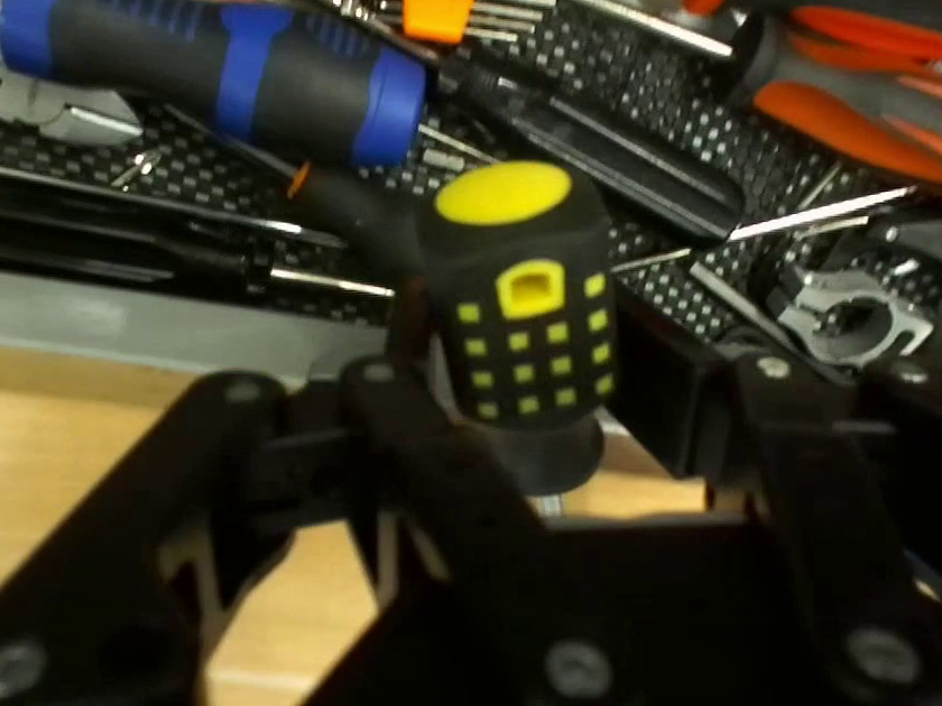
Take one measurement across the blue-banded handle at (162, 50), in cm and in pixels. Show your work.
True size: about 11.2 cm
Edges: (0, 11), (421, 112)
Size in the image = sqrt((421 - 0)^2 + (112 - 11)^2) = 433 px
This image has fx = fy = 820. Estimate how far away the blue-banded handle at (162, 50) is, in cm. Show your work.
Depth = focal length * true size / size in the image = 820 * 11.2 / 433 = 21.2 cm
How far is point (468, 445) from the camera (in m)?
0.100
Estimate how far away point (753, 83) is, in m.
0.239
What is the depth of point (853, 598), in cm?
7.2
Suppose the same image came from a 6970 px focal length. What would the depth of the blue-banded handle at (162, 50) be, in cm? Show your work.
Depth = focal length * true size / size in the image = 6970 * 11.2 / 433 = 180.3 cm
